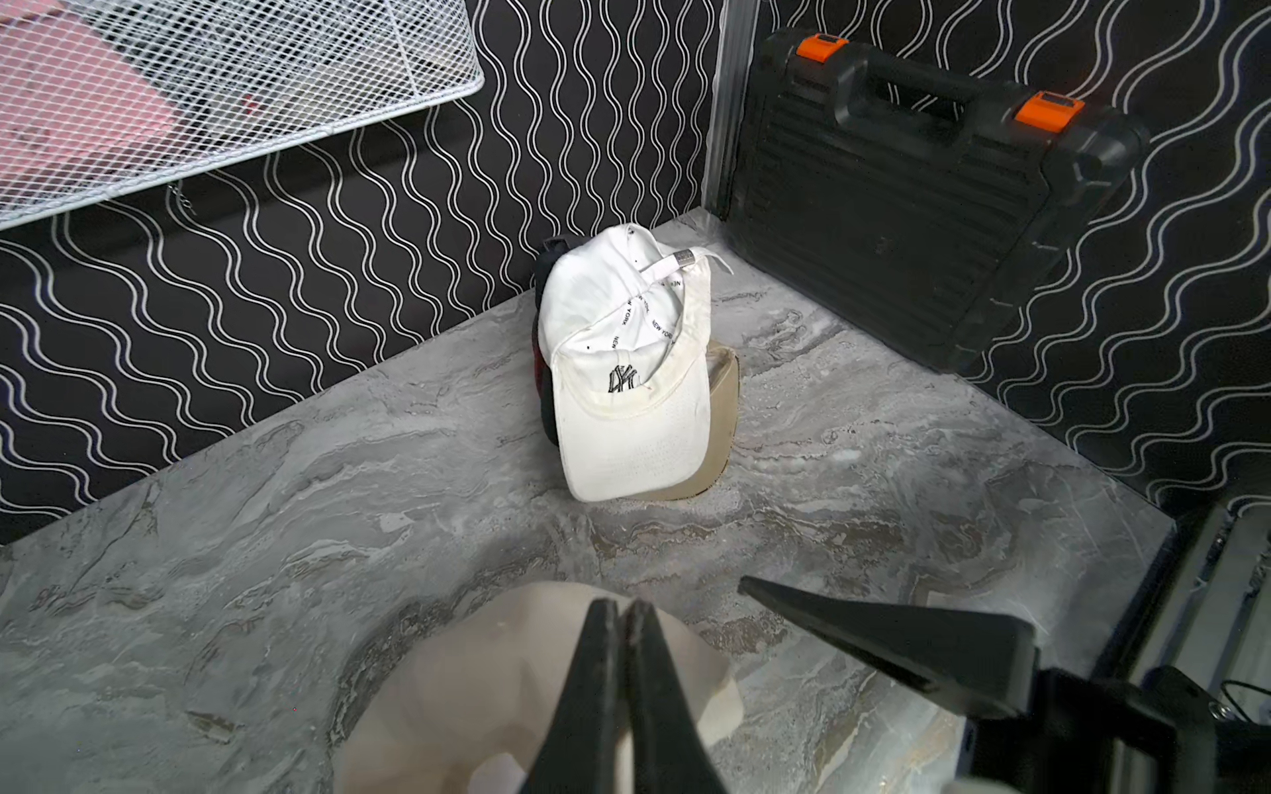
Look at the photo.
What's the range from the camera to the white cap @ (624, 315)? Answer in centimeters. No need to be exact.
41 cm
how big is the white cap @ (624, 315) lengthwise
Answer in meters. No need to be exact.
0.26 m
